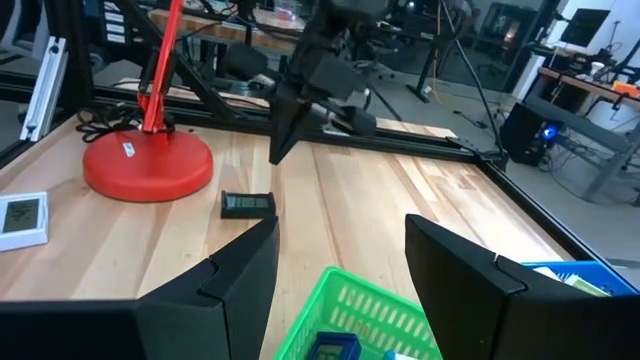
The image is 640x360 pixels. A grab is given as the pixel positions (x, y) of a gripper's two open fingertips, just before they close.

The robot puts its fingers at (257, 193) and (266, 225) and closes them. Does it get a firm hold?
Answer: Yes

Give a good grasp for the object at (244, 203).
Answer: [[237, 231], [257, 189]]

